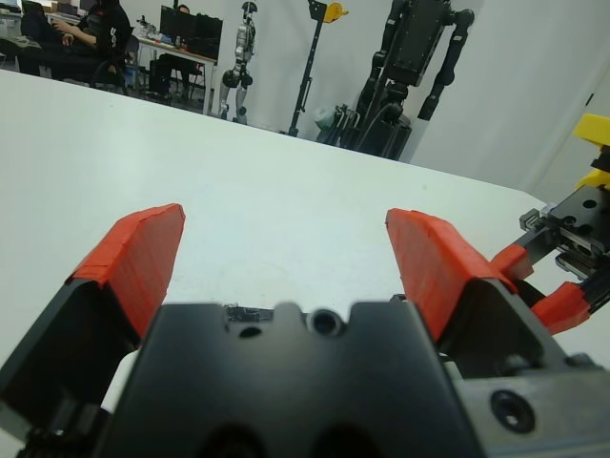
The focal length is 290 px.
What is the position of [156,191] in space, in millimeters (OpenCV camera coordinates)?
(-161, -60, 356)

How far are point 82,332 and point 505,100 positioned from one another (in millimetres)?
2890

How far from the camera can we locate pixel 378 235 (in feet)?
1.385

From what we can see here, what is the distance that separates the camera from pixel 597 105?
2.009 meters

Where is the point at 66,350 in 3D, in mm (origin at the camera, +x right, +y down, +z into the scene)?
(-52, 26, 67)

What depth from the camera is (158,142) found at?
1.597 ft

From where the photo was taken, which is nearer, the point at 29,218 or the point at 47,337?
the point at 47,337

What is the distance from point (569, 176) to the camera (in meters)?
2.134

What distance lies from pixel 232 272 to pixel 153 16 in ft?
11.105

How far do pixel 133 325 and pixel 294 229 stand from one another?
29.1 cm

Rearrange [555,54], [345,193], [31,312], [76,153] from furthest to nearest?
[555,54]
[345,193]
[76,153]
[31,312]

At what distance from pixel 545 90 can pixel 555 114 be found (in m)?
0.220

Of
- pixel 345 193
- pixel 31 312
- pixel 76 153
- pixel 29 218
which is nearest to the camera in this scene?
pixel 31 312

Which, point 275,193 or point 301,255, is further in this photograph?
point 275,193

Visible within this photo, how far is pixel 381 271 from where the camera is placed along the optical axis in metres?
0.341

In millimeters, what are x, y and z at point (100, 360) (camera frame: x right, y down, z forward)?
(-51, 33, 78)

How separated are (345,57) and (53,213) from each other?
252.2cm

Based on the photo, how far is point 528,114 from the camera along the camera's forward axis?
7.122 ft

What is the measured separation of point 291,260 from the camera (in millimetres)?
310

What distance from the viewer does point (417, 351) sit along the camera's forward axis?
51mm

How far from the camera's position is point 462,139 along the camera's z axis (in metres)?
2.305

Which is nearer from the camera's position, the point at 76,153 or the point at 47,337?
the point at 47,337

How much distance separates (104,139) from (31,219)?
23.3 cm
